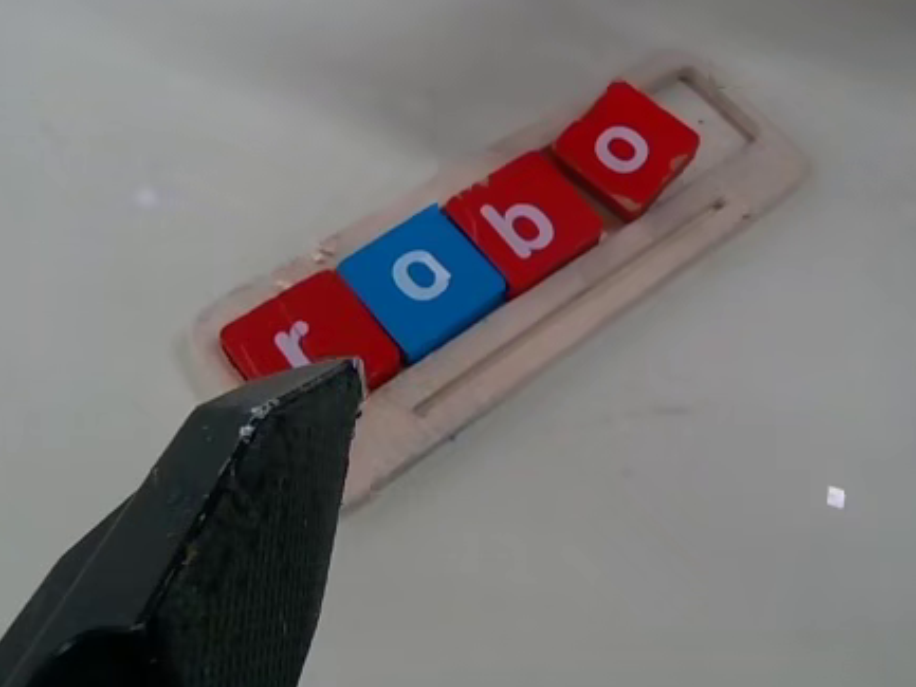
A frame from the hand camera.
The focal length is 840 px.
The estimated width of the blue block at pixel (426,282) is 3 cm.
